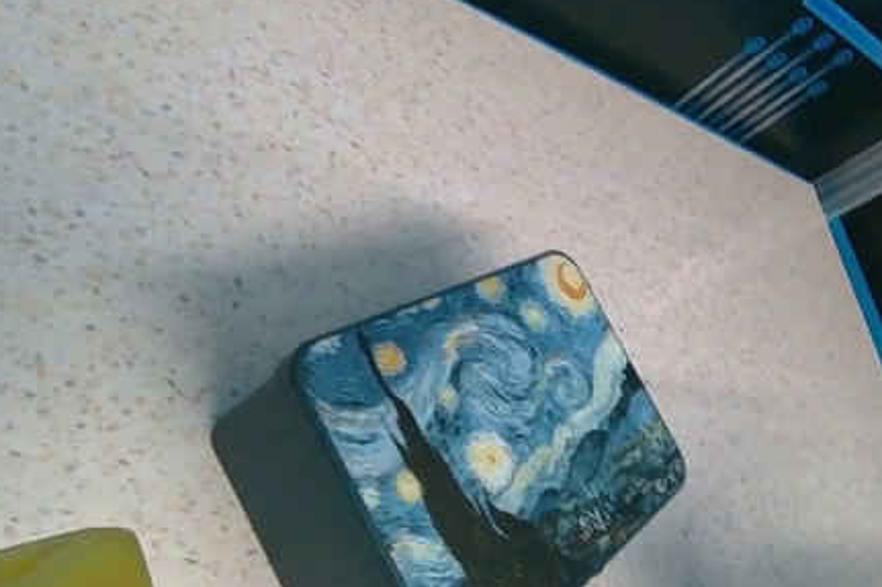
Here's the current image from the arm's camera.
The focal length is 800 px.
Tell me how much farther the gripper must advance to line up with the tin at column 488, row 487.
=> 6.4in
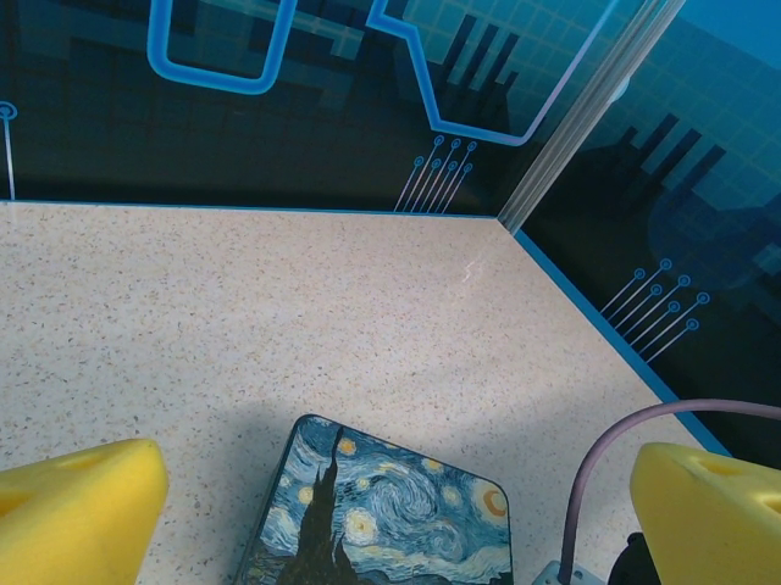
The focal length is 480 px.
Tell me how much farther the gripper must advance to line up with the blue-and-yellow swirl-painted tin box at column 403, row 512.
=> 5.9in
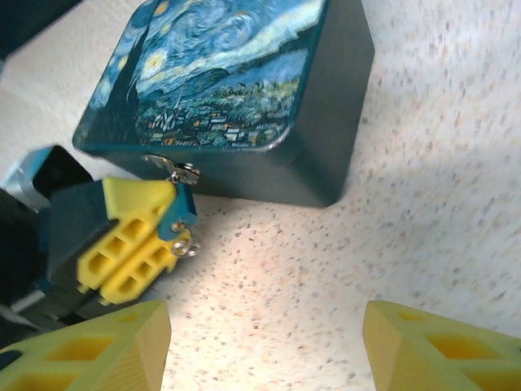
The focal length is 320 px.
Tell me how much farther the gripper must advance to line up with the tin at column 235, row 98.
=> 3.4in
